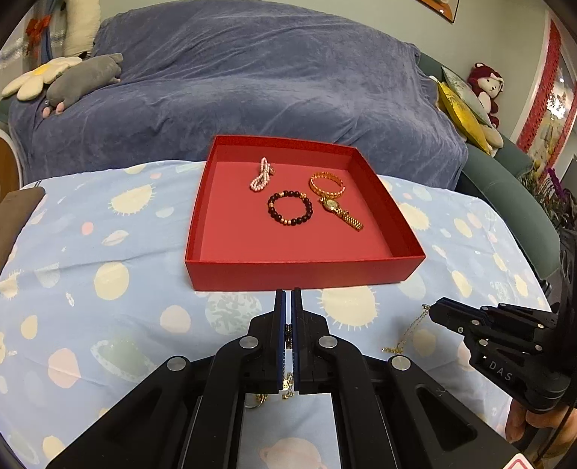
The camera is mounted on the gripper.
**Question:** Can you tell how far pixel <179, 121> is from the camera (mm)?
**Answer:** Somewhere near 637 mm.

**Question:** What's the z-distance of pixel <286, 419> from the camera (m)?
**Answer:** Its depth is about 0.141 m.

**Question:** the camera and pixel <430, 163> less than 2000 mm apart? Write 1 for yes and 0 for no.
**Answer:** 1

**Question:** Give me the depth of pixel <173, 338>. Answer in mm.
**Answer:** 169 mm, roughly.

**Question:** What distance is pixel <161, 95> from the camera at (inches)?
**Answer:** Roughly 24.6 in from the viewpoint.

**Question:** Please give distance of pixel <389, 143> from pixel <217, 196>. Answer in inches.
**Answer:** Around 30.8 in.

